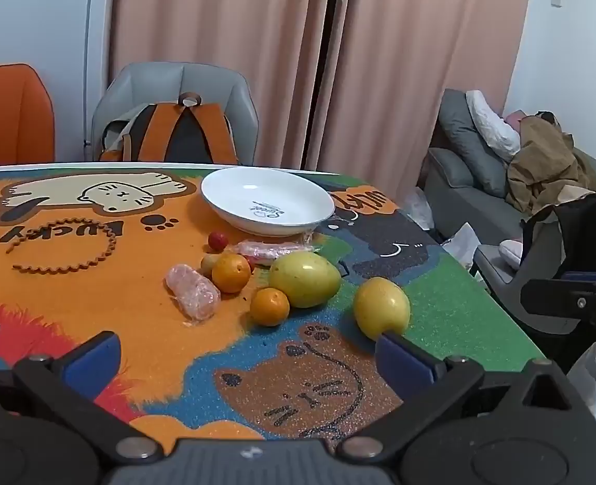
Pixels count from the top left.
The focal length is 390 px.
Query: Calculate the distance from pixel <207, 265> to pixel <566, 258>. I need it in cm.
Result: 95.9
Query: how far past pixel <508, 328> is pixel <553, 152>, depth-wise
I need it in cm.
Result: 141.2
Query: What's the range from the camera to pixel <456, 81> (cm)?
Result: 216.1
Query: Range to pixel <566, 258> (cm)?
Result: 87.6
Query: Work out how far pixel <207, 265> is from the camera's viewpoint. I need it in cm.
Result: 43.4
